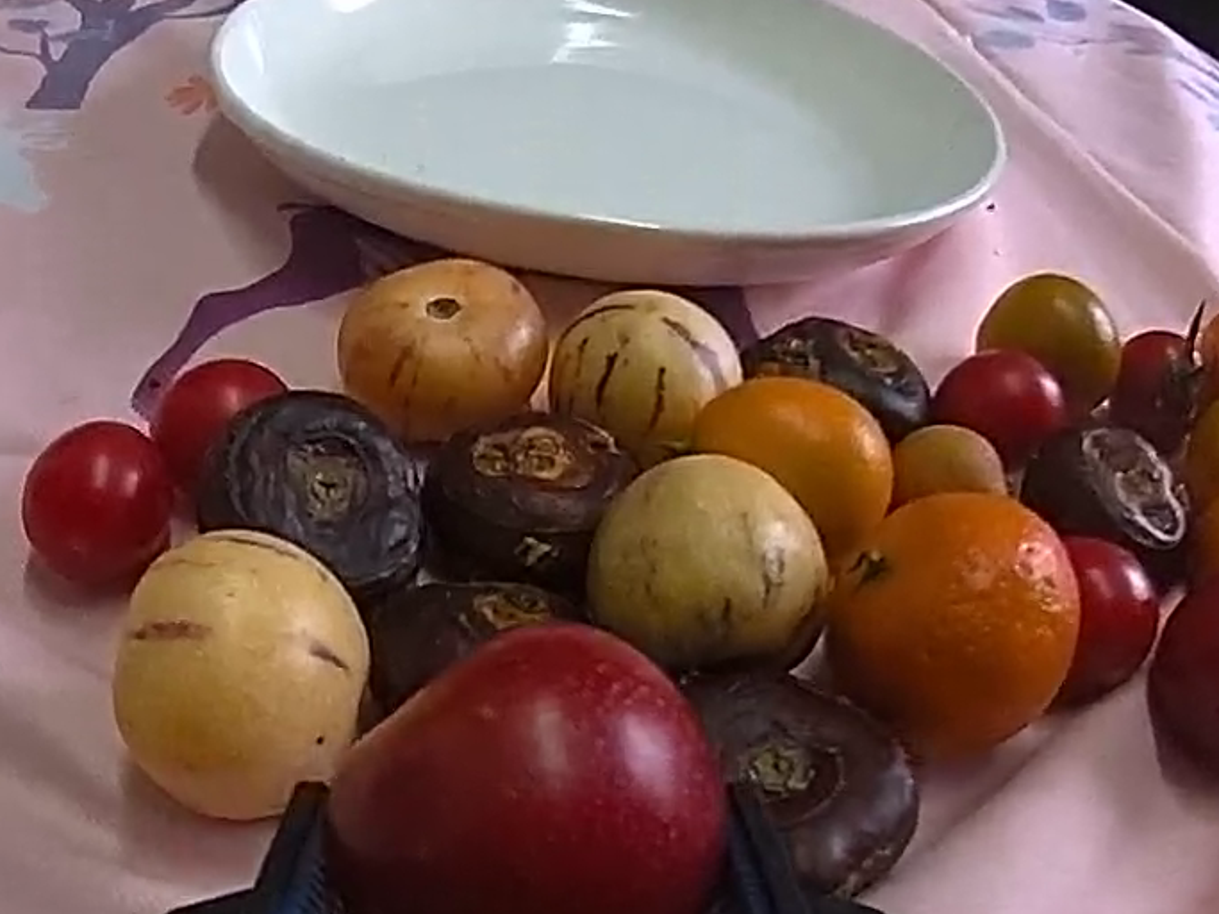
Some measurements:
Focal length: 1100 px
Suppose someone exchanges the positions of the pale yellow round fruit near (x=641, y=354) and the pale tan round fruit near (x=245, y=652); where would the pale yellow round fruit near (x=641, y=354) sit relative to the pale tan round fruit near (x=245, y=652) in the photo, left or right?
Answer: left
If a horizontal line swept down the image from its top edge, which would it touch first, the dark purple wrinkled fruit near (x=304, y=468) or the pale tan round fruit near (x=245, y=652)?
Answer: the dark purple wrinkled fruit
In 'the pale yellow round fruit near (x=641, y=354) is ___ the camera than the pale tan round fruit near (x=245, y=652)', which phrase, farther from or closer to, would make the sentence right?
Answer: farther from
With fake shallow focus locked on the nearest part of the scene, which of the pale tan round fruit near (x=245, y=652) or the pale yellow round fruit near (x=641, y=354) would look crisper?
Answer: the pale tan round fruit
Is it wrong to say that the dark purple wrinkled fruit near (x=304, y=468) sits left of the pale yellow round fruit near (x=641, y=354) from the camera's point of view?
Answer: no
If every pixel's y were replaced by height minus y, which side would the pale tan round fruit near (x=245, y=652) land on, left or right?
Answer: left
